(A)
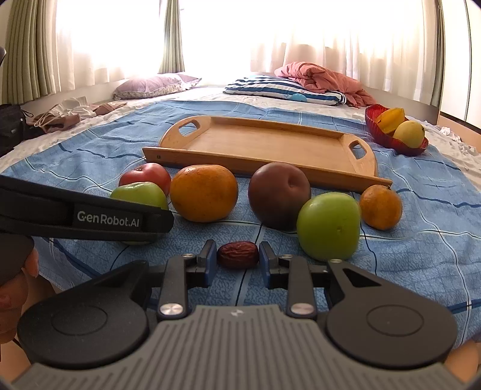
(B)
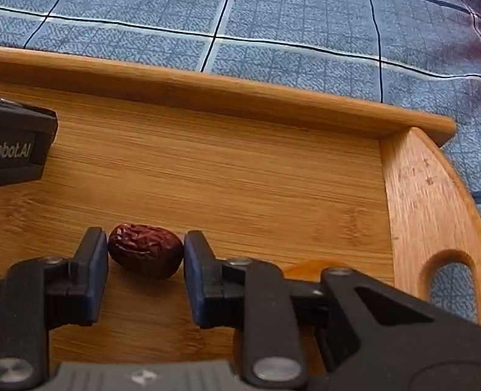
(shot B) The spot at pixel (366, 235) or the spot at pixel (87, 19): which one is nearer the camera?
The spot at pixel (366, 235)

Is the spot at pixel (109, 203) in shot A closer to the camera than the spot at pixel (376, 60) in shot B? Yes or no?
Yes

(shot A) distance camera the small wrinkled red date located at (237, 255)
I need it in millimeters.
134 millimeters

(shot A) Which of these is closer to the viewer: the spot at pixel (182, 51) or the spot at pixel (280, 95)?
The spot at pixel (280, 95)

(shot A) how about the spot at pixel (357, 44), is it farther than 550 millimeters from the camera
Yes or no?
Yes

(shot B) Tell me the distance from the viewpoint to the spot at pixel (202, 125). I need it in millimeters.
227 millimeters

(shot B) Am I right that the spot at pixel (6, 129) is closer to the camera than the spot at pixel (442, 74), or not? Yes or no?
Yes

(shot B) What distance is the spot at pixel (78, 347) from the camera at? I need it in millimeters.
158 millimeters

